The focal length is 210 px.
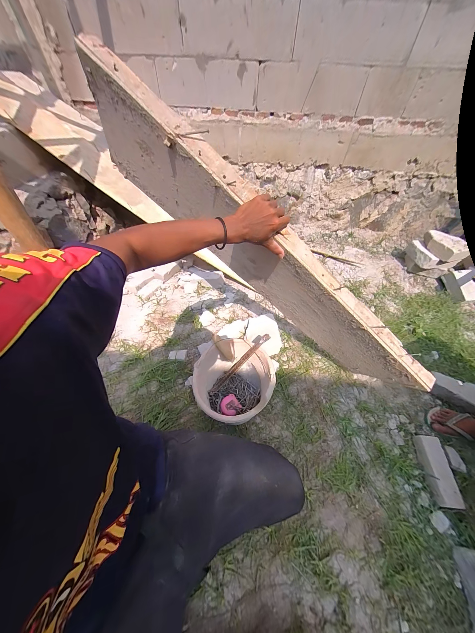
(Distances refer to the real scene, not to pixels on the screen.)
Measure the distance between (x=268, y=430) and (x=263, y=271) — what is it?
56.4cm

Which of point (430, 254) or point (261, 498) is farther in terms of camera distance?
point (430, 254)

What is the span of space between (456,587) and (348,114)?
2.11 m

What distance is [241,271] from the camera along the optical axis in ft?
2.33

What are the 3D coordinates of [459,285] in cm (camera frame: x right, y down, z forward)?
(138.3, -19.4, 130.5)

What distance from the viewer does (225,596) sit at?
521 mm

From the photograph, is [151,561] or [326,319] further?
[326,319]

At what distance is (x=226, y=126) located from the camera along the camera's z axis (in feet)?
4.44

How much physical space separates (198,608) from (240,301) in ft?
3.45

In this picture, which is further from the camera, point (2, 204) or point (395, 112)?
point (395, 112)

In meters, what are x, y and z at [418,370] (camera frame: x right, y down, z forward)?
(0.508, 0.152, 0.588)

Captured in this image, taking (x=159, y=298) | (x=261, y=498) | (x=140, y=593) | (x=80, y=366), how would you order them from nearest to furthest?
(x=80, y=366) < (x=140, y=593) < (x=261, y=498) < (x=159, y=298)

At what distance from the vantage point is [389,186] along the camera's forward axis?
1.51 meters

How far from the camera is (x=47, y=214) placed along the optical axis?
3.999 feet

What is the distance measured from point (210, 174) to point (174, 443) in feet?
1.88

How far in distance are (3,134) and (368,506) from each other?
2.21 meters

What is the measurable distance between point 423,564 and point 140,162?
1.35 m

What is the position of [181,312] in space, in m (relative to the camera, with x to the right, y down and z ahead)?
(-0.302, -0.023, 1.130)

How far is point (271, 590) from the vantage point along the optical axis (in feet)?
1.75

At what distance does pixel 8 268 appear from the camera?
17.0cm

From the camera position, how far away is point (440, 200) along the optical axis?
1.55m

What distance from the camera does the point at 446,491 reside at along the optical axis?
685 millimetres

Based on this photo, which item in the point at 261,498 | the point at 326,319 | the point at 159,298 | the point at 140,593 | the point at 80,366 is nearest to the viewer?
the point at 80,366
